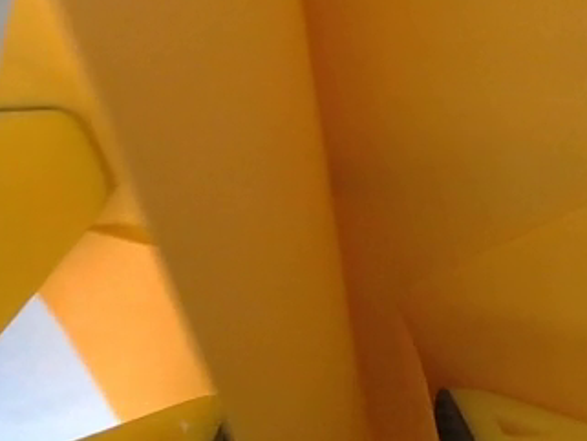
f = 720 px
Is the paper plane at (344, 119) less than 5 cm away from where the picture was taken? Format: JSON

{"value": false}

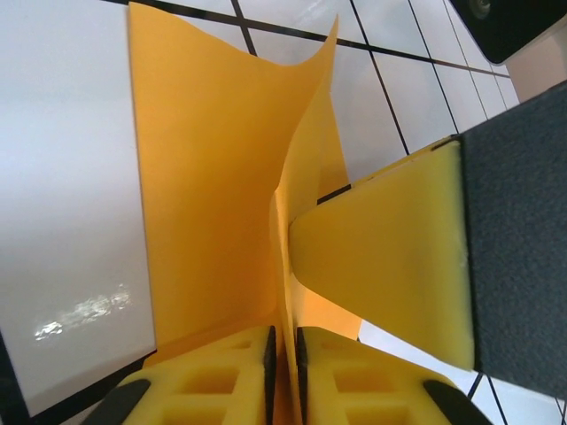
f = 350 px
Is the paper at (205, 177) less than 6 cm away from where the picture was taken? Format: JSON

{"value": false}

